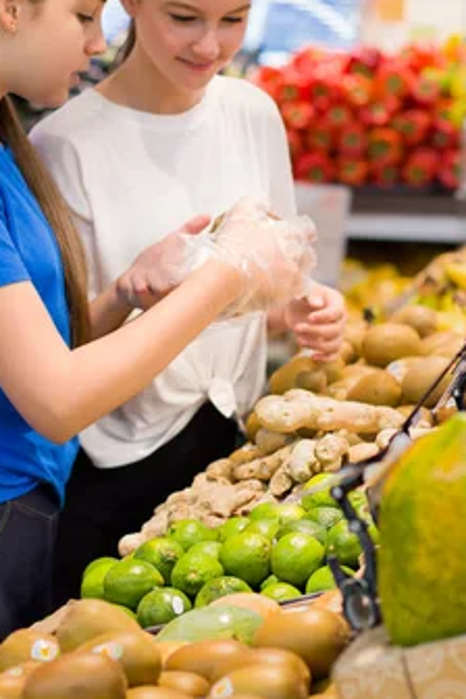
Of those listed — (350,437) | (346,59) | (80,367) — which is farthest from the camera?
(346,59)

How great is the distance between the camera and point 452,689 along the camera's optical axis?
1.12 m

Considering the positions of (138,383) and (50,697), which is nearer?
(50,697)

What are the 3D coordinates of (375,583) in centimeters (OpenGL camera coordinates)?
(11, -17, -121)

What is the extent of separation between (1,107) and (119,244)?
14.0 inches

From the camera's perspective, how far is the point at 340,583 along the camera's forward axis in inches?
47.3

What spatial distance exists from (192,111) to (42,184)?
18.1 inches

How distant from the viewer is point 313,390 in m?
2.57

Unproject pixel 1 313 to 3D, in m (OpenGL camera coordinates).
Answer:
(-0.26, 0.04, -1.84)

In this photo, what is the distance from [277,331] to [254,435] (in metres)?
0.28

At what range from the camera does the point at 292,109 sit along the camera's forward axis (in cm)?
602

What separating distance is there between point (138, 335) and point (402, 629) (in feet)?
2.71

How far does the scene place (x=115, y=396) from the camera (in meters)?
1.89

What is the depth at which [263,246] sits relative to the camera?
2.14 metres

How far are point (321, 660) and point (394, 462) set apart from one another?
0.74 feet

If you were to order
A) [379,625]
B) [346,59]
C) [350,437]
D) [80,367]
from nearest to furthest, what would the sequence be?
[379,625], [80,367], [350,437], [346,59]

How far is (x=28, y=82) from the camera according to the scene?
2046mm

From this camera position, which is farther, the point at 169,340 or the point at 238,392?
the point at 238,392

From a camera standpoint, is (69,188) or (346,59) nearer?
(69,188)

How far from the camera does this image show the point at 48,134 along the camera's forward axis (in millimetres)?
2522

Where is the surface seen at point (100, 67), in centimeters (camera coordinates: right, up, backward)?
(-48, 103, -595)

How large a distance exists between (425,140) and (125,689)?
4963mm

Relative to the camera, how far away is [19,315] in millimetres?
1836
